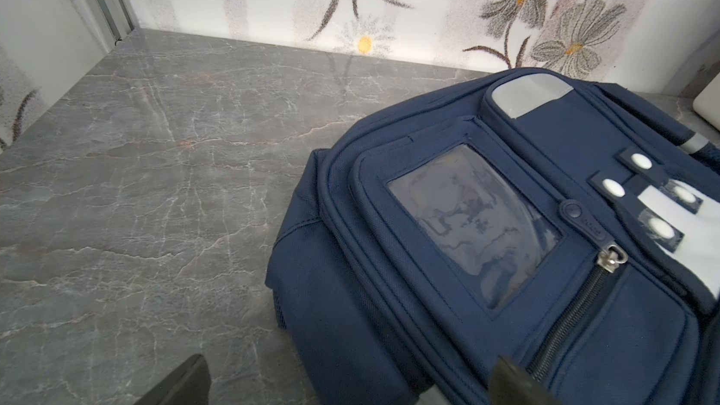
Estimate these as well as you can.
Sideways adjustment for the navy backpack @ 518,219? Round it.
right 10cm
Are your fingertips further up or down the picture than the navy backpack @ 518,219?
down
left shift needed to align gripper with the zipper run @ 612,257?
nope
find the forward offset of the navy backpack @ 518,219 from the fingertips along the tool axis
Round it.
8cm
